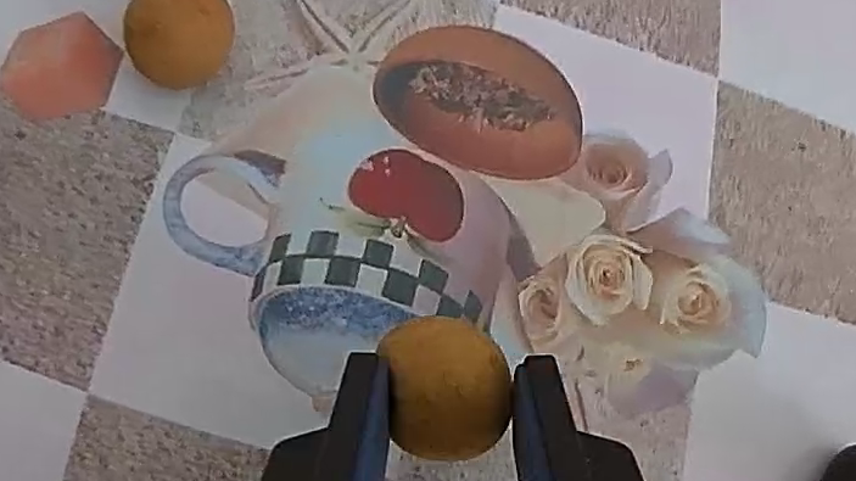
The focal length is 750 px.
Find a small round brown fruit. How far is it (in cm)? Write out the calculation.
Location: (445, 390)
Endpoints: (436, 317), (459, 460)
Apparent size = √((459 - 436)² + (460 - 317)²) = 145 px
True size ≈ 2.5 cm
Depth = focal length · true size / apparent size = 750 · 2.5 / 145 = 12.9 cm
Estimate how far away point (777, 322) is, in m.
0.178
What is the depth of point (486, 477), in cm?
14.8
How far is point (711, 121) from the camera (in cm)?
19.6
